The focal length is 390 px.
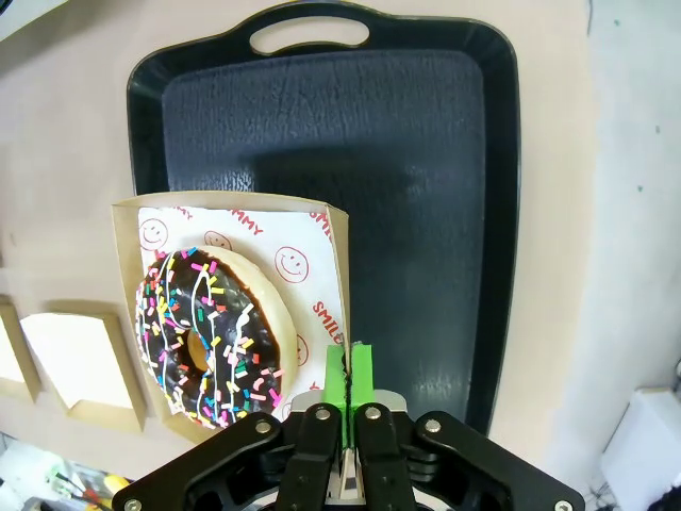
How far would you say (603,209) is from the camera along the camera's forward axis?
107.0 cm

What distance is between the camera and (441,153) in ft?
0.880

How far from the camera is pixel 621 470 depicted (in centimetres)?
127.2

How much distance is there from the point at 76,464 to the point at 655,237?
191.3cm

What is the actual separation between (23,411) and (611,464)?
217.5 centimetres

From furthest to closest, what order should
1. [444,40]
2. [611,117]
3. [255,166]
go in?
1. [611,117]
2. [255,166]
3. [444,40]

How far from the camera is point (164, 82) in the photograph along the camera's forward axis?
0.263m

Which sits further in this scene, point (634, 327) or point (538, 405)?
point (634, 327)

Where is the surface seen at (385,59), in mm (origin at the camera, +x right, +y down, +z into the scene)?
(32, -147, 250)

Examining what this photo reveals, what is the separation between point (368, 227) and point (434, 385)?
6.18 inches

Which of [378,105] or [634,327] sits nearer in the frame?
[378,105]

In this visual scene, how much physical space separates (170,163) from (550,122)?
11.95 inches

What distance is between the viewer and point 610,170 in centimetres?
102.2

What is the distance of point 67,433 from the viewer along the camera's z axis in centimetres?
42.5

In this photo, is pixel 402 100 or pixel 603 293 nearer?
pixel 402 100

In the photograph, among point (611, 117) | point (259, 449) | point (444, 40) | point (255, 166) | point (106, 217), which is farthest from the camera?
point (611, 117)

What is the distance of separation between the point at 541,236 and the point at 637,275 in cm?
127.8

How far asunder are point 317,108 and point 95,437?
0.499m

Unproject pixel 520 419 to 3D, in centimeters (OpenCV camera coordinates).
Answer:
(18.4, 16.0, 34.3)

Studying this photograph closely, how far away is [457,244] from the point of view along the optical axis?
288mm

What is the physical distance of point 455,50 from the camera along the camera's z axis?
243mm

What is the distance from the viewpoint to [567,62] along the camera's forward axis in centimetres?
23.7

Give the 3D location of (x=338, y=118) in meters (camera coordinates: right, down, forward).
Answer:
(-0.002, -0.105, 0.267)
